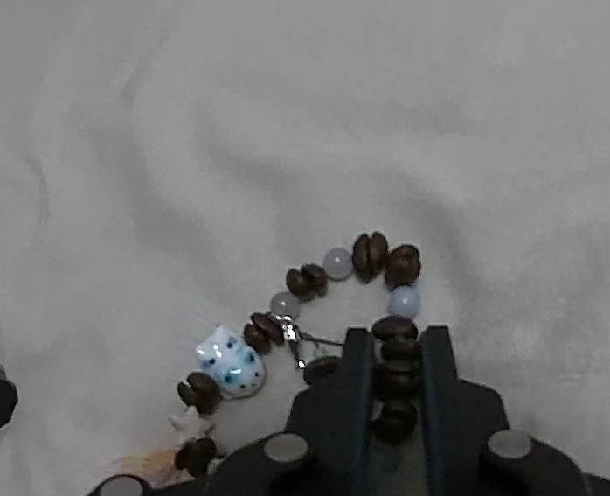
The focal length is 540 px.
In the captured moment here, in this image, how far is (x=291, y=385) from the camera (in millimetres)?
122

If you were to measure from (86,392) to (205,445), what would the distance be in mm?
46

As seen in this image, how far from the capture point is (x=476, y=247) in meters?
0.128

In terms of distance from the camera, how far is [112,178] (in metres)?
0.190

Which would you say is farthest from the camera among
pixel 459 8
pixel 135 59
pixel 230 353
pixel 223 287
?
pixel 135 59

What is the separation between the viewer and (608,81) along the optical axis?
5.62 inches

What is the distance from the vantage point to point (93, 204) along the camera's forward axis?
186 millimetres

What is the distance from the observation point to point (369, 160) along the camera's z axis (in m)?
0.155

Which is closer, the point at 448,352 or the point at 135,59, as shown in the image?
the point at 448,352

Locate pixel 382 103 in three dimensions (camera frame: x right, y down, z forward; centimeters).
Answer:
(2.4, -4.6, 16.7)

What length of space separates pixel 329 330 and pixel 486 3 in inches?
5.52

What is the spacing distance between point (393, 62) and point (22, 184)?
165mm

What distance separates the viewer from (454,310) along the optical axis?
0.395ft

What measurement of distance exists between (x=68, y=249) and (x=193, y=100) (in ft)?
0.243

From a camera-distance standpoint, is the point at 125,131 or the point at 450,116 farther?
the point at 125,131

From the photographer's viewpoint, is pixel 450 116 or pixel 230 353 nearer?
pixel 230 353

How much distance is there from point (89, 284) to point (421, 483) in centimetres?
11.7

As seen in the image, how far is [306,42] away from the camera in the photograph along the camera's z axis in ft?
0.656

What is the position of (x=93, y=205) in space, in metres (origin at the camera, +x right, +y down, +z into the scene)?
(-0.078, -0.014, 0.185)

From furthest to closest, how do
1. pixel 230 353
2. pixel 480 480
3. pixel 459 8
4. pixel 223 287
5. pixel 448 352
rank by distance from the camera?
1. pixel 459 8
2. pixel 223 287
3. pixel 230 353
4. pixel 448 352
5. pixel 480 480

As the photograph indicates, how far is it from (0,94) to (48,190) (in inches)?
5.30

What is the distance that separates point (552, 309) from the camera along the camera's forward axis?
0.112 meters

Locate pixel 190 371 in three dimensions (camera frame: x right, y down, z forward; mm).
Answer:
(-30, 32, 135)
